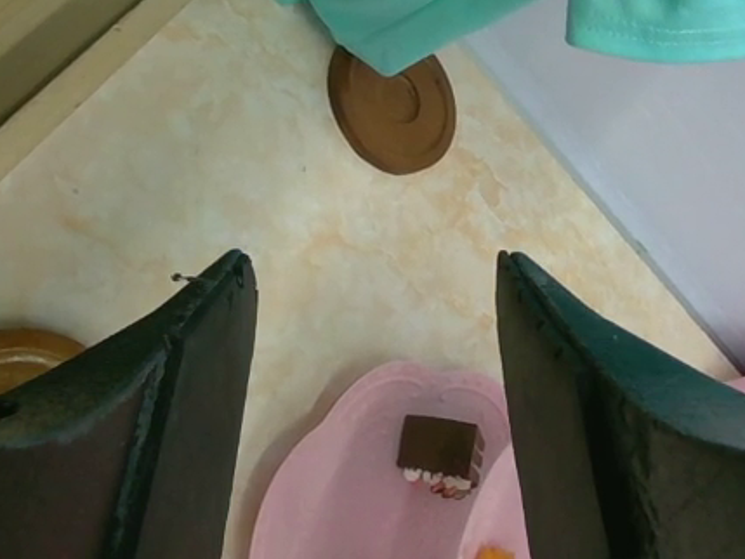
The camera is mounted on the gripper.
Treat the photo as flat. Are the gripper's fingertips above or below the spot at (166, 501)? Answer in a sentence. In the photo, the gripper's fingertips are above the spot at (166, 501).
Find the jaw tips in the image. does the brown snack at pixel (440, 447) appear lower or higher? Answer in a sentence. The brown snack at pixel (440, 447) is lower in the image.
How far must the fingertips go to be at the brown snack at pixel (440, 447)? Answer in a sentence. Right now, the brown snack at pixel (440, 447) is 13 inches from the gripper tips.
